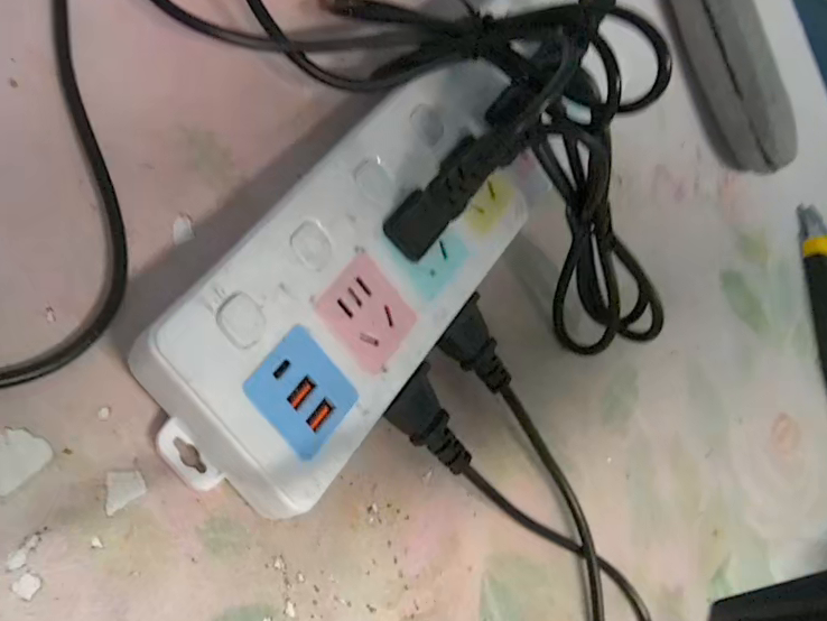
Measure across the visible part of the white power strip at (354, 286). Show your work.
Real size ≈ 7.8 cm
Opposite edges: (265, 216), (431, 347)
Size in the image = √((431 − 265)² + (347 − 216)²) = 211 px
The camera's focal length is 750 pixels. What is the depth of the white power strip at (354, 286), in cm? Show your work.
Depth = focal length × real size / size in the image = 750 × 7.8 / 211 = 27.7 cm
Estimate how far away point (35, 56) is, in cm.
26.7
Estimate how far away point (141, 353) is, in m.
0.245
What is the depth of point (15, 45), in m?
0.263
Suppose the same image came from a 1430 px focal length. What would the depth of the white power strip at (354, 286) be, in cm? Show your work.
Depth = focal length × real size / size in the image = 1430 × 7.8 / 211 = 52.9 cm
